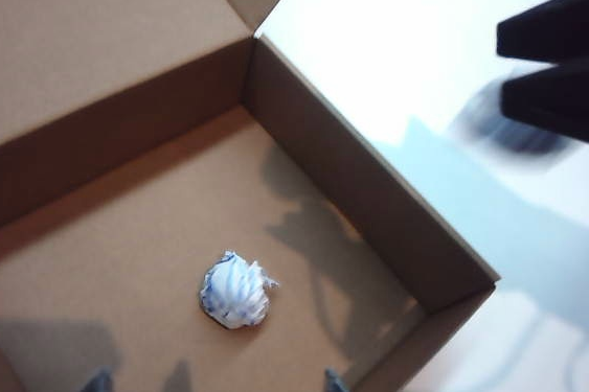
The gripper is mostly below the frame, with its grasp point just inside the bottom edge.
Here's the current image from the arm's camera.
> How much more forward travel do the fingers need to be level with the white ball (millimetres)?
About 120 mm
> remaining end effector advance to the box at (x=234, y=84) (millimetres)?
About 235 mm
